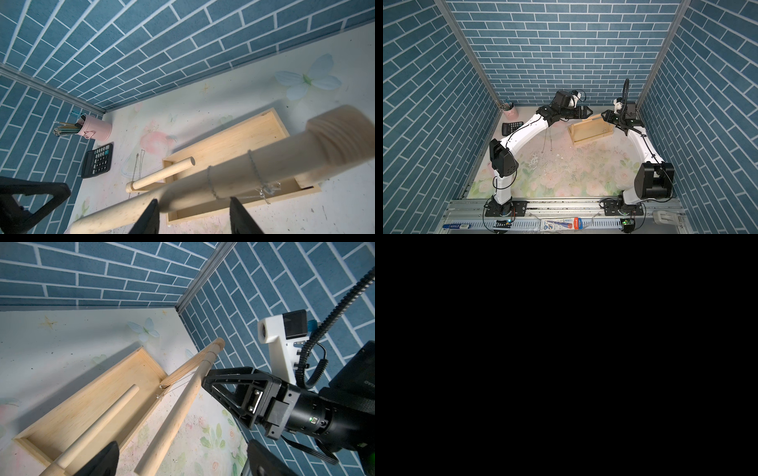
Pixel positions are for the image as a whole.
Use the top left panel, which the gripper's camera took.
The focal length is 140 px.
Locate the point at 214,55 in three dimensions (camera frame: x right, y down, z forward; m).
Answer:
(0.081, -0.170, 0.423)

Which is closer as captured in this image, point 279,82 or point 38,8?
point 279,82

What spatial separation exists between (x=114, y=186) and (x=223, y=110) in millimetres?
477

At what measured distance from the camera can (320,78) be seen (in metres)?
0.290

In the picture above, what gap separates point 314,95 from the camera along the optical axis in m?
0.285

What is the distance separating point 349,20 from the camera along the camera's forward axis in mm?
300

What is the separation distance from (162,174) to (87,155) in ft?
1.932

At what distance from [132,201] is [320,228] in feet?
0.960

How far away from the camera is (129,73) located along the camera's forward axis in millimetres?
536

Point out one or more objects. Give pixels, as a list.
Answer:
- necklace (253,165)

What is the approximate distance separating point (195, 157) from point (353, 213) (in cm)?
29.5

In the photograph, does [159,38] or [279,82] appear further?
[159,38]

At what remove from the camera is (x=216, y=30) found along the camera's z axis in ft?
1.168

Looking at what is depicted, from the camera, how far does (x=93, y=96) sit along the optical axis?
719mm

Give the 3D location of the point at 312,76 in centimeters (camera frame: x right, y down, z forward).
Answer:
(27.0, -8.1, 30.0)

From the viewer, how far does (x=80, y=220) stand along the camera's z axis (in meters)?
0.135

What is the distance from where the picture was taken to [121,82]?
0.586 meters

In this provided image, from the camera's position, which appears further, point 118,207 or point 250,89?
point 250,89
